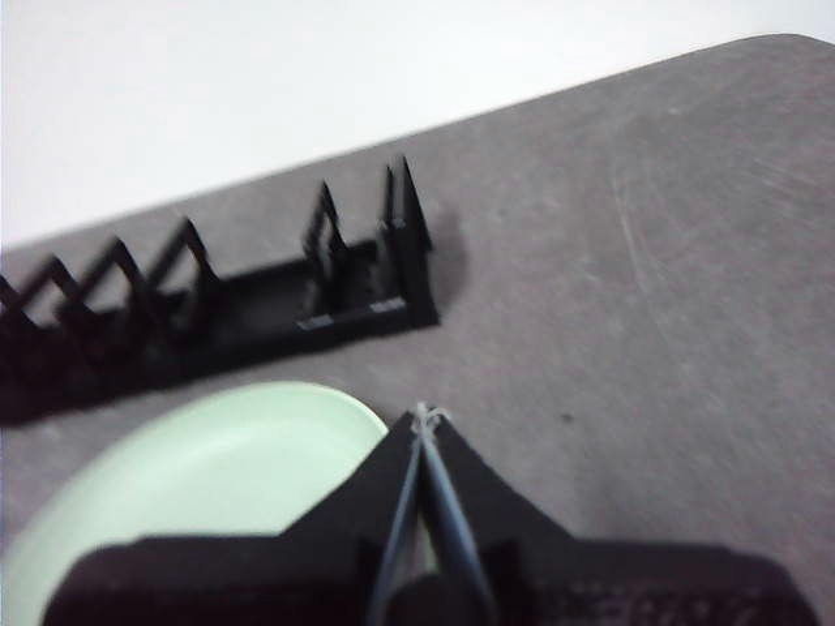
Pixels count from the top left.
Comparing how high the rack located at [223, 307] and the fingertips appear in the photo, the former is higher.
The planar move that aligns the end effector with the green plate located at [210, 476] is 12.2 cm to the left and 13.4 cm down.
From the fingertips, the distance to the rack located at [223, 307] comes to 39.2 cm.
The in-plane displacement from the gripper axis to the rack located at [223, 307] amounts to 16.5 cm to the left and 9.7 cm down.
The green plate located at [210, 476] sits 33.1 cm from the camera.
